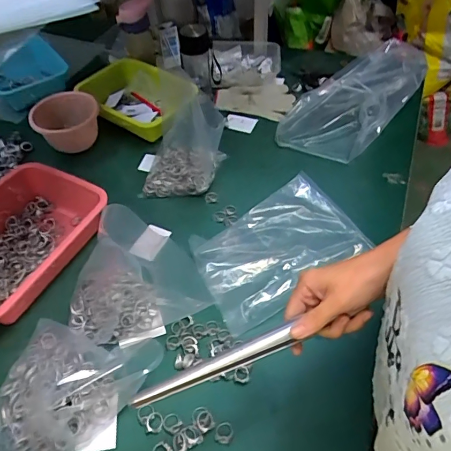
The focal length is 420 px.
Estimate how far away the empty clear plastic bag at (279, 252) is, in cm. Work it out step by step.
Edges: (209, 291), (343, 211)
Physical size: about 27.5 cm
Size in the image = sqrt((343 - 209)^2 + (291 - 211)^2) = 156 px
Distance = focal length * physical size / size in the image = 420 * 27.5 / 156 = 74.0 cm
